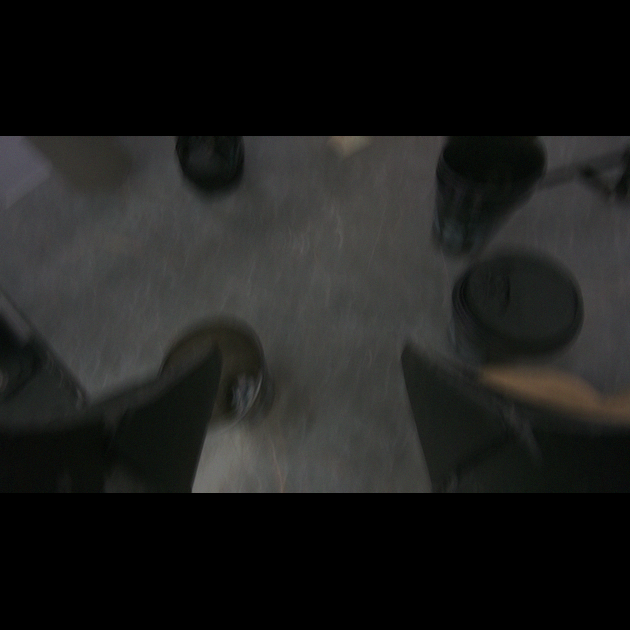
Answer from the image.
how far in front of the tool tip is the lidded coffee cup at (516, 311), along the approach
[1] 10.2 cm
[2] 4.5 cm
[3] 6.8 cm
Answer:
3
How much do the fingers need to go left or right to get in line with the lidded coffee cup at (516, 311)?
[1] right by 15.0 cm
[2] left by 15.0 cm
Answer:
1
